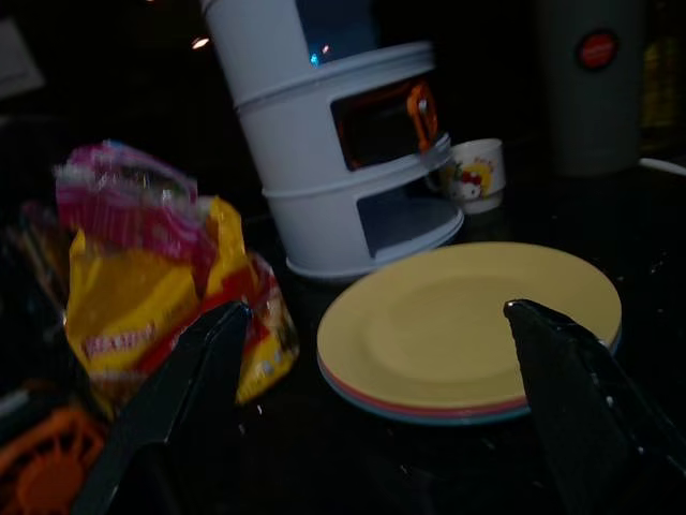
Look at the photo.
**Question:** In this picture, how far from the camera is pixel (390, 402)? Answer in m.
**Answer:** 0.26 meters.

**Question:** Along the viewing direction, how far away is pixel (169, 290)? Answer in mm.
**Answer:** 313 millimeters.

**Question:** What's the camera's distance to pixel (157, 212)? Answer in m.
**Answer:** 0.31 meters.

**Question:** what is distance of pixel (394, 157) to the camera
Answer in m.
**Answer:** 0.46 meters.

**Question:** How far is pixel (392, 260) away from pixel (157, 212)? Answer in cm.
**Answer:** 26 centimeters.

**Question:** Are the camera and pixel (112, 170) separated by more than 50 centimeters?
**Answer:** No.

